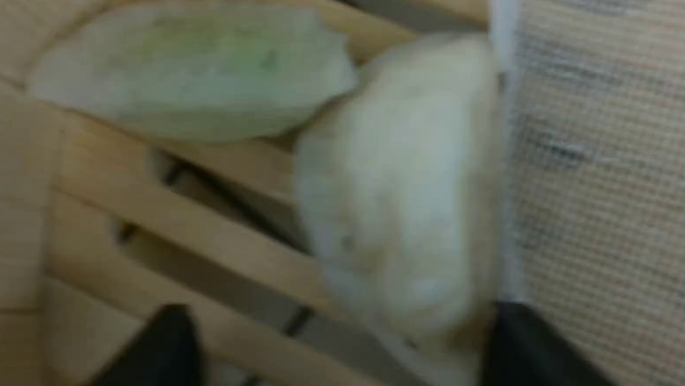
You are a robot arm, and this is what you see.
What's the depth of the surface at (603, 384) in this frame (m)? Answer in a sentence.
The range from the camera to the surface at (603, 384) is 0.092 meters.

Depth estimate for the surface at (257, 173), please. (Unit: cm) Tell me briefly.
The surface at (257, 173) is at a depth of 13.1 centimeters.

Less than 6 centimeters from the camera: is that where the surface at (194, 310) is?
no

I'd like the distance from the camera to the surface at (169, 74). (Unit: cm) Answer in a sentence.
The distance from the camera to the surface at (169, 74) is 12.3 centimeters.

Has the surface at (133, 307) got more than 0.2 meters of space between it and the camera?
no

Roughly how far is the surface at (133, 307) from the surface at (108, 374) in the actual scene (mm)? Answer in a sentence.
The actual distance between the surface at (133, 307) and the surface at (108, 374) is close to 40 millimeters.

